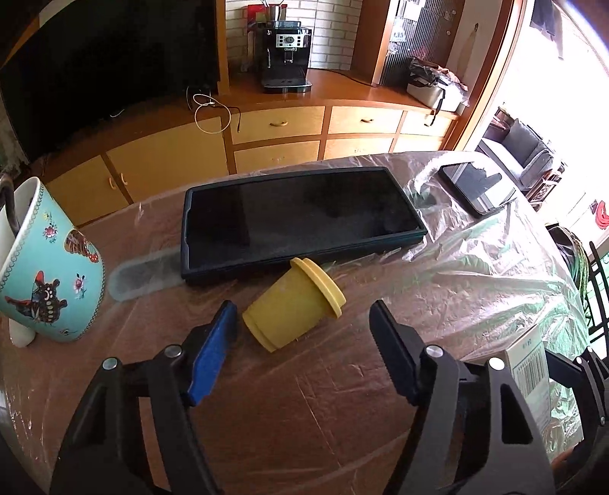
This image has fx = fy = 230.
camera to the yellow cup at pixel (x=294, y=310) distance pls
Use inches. I'd estimate 3.9 in.
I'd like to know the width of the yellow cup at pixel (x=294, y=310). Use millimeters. It measures about 27 mm.
